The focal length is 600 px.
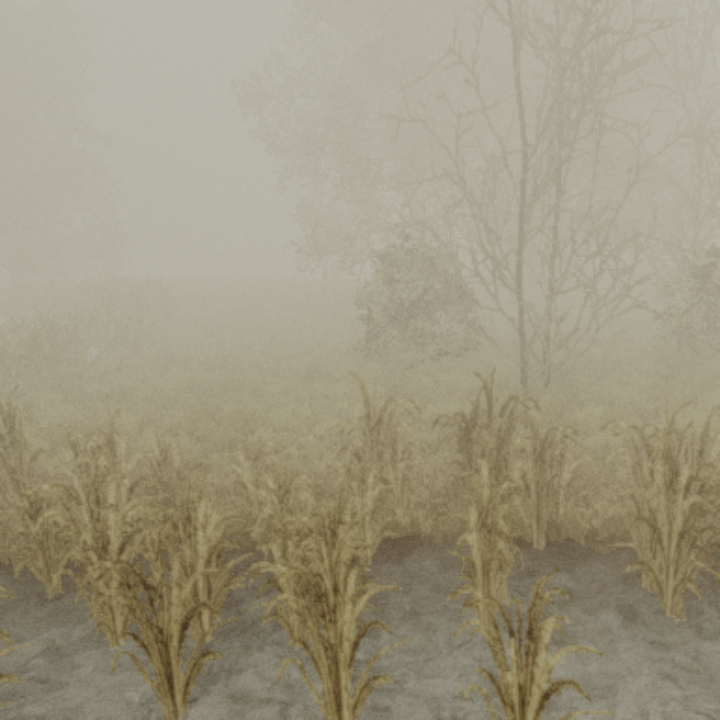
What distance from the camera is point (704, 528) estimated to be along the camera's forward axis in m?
5.05

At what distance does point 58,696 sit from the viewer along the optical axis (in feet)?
16.9

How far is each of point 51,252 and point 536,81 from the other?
28.3m

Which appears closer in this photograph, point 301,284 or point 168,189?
point 301,284

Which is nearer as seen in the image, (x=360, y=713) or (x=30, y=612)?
(x=360, y=713)

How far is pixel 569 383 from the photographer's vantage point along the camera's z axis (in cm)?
1116

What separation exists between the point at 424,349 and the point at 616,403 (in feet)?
18.6

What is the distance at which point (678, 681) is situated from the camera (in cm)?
464

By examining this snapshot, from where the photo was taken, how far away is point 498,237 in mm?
10433

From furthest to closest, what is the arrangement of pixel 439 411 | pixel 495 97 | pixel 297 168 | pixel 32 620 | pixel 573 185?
pixel 297 168 → pixel 495 97 → pixel 573 185 → pixel 439 411 → pixel 32 620

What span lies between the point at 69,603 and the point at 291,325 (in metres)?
14.1

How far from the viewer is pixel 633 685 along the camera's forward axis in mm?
4654

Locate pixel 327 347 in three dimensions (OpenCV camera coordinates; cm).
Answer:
(-86, -34, 1677)

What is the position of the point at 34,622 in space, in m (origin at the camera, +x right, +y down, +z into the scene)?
(-3.21, 2.61, 6.13)

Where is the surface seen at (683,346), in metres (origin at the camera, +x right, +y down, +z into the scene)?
(7.43, -0.32, 13.22)

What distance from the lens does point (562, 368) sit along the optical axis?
467 inches

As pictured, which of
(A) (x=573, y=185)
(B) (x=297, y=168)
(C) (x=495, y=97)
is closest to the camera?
(A) (x=573, y=185)

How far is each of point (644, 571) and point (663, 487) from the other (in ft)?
2.79

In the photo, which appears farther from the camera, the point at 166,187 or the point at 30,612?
the point at 166,187

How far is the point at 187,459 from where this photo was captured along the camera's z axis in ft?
30.9

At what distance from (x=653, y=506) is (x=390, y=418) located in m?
2.88

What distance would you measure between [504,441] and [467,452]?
1.59 feet
